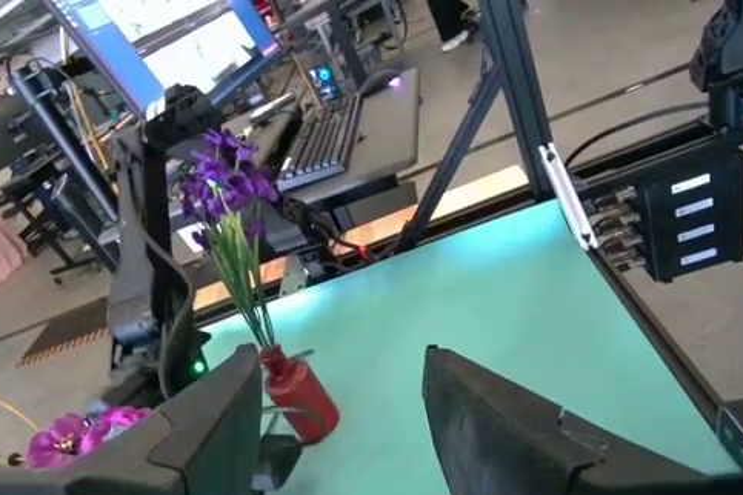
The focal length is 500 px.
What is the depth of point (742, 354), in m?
1.291
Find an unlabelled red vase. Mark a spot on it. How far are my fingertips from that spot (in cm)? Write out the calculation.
Where the fingertips would meet: at (346, 368), depth ≈ 11.0 cm
Unlabelled red vase: at (293, 386), depth ≈ 55.6 cm
Forward = object depth - fingertip depth = 55.6 - 11.0 = 44.6 cm
Right of the fingertips ≈ -1.8 cm
Down from the fingertips ≈ 9.8 cm
Total distance = √(forward² + right² + down²) = √(44.6² + (-1.8)² + 9.8²) = 45.7 cm
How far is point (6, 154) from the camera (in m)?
3.770
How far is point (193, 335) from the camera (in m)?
0.479
